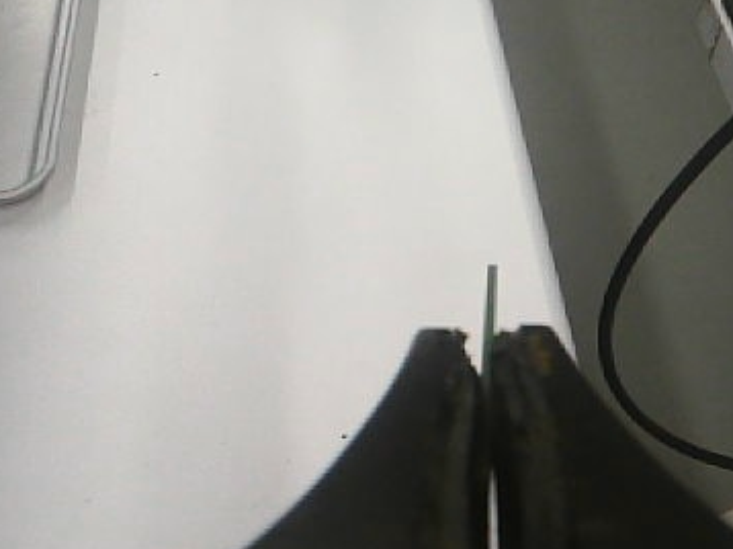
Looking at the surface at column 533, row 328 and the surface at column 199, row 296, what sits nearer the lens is the surface at column 533, row 328.
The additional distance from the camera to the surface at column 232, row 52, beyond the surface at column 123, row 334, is 76 mm.
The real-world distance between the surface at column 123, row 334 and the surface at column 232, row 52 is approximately 139 mm.
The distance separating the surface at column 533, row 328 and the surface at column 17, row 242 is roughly 287 mm.
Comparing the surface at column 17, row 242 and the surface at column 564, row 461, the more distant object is the surface at column 17, row 242.
